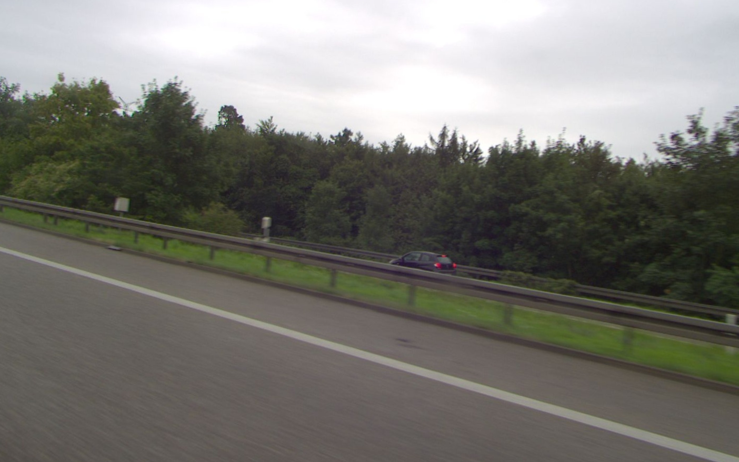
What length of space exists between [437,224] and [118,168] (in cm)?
2204

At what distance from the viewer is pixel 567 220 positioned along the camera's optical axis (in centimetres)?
3028

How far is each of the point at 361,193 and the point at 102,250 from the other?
147ft

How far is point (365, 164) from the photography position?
193 feet

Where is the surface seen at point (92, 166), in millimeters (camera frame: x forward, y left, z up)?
(23858, 12380, 2780)

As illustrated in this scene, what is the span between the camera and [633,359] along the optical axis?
7.55 metres

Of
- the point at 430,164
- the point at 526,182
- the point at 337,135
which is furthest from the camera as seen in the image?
the point at 337,135

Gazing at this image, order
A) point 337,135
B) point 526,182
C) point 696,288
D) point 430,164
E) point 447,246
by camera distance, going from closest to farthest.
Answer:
1. point 696,288
2. point 526,182
3. point 447,246
4. point 430,164
5. point 337,135

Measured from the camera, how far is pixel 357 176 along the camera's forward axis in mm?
57286

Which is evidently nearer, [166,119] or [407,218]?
[166,119]

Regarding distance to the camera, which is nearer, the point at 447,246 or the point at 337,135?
the point at 447,246

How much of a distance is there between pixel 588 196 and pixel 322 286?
2563 centimetres

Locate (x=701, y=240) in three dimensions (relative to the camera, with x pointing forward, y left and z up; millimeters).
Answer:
(23653, -15565, -415)

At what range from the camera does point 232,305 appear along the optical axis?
8.32 meters

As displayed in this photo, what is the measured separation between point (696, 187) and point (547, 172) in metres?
10.4

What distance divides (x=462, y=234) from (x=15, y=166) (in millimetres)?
26813

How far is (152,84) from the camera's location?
26734 mm

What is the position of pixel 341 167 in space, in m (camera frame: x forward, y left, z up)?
(59.78, 3.10, 6.99)

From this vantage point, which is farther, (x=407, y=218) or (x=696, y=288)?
(x=407, y=218)

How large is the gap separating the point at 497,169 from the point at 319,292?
26375 millimetres

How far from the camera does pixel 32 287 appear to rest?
7764 mm

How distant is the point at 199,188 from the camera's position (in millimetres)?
26223

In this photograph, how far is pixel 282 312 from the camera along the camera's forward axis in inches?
324
